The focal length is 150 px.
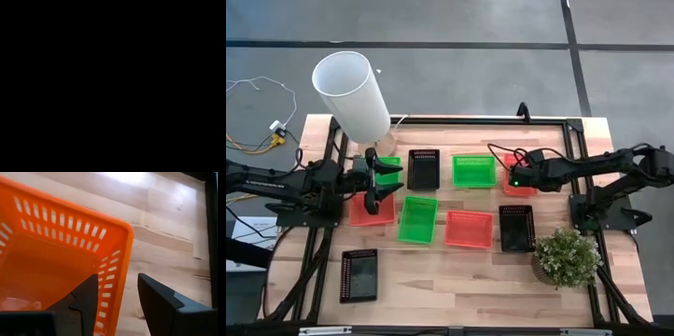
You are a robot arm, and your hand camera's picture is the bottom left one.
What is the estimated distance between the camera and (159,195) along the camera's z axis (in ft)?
0.701

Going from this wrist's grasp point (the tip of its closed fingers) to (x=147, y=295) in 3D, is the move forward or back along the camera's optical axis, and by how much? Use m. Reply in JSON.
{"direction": "back", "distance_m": 0.023}

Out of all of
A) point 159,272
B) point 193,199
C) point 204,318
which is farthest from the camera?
point 193,199

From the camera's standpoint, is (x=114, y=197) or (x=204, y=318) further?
(x=114, y=197)

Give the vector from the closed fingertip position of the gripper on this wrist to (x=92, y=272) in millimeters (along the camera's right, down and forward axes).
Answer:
(-25, 1, 43)

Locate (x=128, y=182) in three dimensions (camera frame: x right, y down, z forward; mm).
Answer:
(27, -100, 206)

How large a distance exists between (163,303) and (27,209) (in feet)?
0.389

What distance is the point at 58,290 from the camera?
14.0 centimetres

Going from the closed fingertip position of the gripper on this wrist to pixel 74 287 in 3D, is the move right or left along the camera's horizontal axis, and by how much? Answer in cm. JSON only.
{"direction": "left", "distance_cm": 4.3}

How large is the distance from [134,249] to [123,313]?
0.240ft

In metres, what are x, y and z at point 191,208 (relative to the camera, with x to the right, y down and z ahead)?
(0.124, -0.068, 0.224)

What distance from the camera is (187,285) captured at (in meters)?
0.181

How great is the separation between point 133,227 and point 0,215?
13.8cm

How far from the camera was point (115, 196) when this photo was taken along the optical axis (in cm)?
19.3

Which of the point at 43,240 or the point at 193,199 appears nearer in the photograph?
the point at 43,240

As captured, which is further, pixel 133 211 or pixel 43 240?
pixel 133 211

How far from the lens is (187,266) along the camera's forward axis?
19.0 centimetres

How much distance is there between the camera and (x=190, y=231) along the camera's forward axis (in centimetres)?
21.0

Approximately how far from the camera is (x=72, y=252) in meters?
0.152

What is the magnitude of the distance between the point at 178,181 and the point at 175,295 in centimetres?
22.6

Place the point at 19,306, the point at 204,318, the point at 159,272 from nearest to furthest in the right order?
the point at 204,318 < the point at 19,306 < the point at 159,272

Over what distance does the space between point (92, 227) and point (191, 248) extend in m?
0.150

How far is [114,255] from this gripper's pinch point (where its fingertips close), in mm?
24

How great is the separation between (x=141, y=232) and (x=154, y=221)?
27mm

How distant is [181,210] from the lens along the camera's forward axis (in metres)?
0.217

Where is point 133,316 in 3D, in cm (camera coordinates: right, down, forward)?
(2.6, 6.4, 15.3)

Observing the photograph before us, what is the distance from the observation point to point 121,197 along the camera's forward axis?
19.5 centimetres
